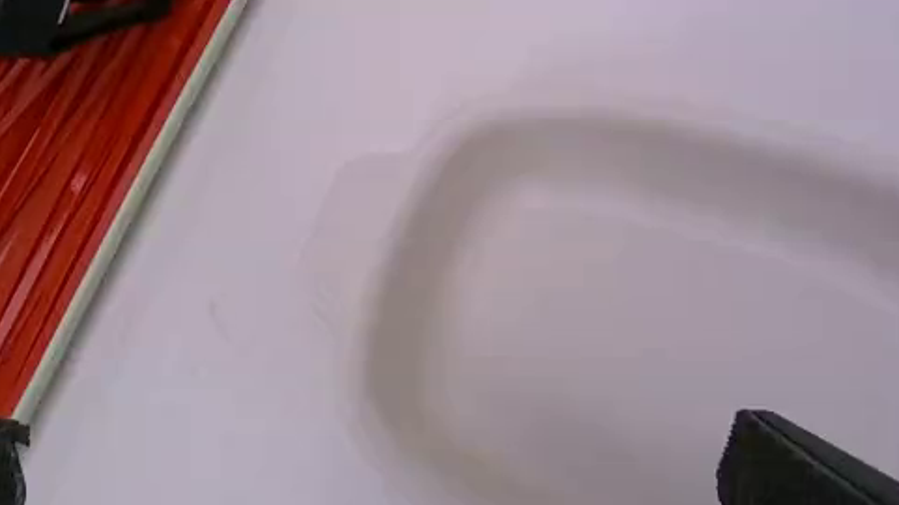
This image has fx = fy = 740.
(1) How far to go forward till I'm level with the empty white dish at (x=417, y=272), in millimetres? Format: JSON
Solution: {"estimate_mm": 150}
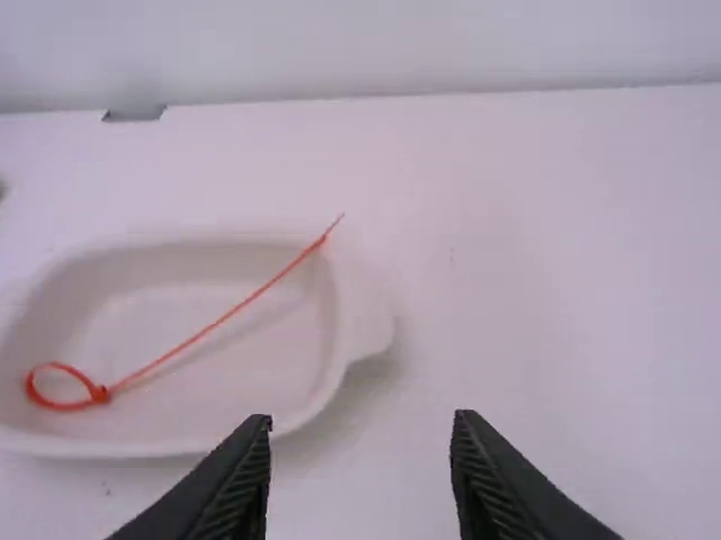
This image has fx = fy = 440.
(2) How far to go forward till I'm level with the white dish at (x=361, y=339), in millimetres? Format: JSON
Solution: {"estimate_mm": 131}
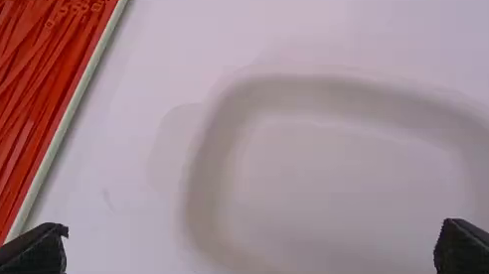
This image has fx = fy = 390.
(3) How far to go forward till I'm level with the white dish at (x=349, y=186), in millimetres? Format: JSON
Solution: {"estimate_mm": 138}
